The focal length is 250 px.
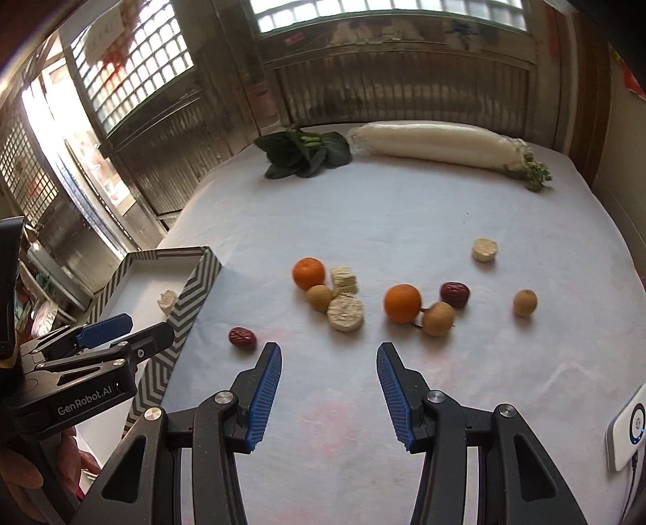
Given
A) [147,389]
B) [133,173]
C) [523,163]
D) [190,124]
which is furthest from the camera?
[133,173]

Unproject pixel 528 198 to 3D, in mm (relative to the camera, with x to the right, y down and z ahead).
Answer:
(297, -129, 257)

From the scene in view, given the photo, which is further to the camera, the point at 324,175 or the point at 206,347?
the point at 324,175

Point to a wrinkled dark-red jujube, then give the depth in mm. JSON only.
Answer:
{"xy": [242, 338], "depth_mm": 213}

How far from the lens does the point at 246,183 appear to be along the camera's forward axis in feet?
1.430

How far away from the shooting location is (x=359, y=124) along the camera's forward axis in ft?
1.600

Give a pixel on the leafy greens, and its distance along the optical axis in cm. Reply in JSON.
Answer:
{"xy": [303, 156], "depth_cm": 39.2}

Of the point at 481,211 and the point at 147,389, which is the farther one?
the point at 481,211

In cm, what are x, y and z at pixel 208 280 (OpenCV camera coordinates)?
(-14.0, -0.7, 27.6)

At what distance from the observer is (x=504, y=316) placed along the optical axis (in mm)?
181

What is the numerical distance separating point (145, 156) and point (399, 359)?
111.3cm

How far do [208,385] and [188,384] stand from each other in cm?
2.8

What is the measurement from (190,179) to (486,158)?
930 millimetres

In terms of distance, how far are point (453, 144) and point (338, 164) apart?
0.643 feet

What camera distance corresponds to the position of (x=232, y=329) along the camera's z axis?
0.729ft

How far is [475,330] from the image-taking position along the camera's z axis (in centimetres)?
18.2

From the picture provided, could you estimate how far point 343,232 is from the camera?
28.6 cm

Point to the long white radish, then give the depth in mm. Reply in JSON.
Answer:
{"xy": [436, 143], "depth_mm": 313}

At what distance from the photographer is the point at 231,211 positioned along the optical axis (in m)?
0.380

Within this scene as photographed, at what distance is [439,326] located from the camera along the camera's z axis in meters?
0.177
